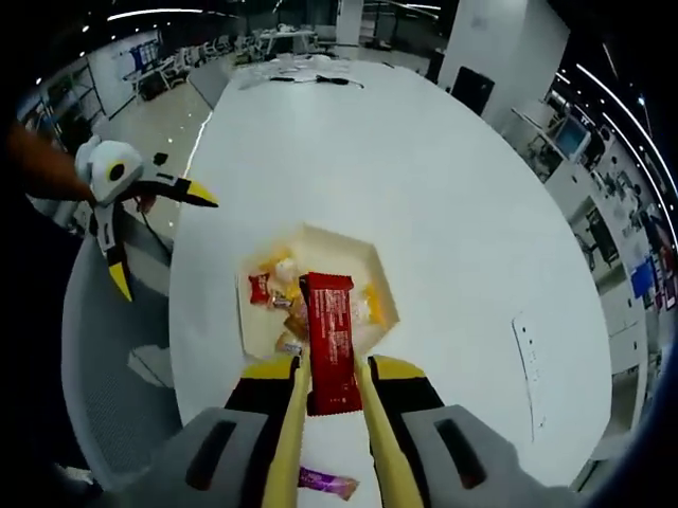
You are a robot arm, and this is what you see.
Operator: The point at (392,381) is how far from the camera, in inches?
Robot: Close to 3.1 inches.
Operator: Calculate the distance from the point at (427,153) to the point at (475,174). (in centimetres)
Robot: Close to 15.1 centimetres.
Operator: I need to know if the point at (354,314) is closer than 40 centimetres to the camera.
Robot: yes
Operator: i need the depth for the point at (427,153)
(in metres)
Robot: The depth is 0.512 metres.
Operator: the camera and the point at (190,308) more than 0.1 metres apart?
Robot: yes
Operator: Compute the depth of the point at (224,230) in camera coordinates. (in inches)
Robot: 14.0 inches from the camera.
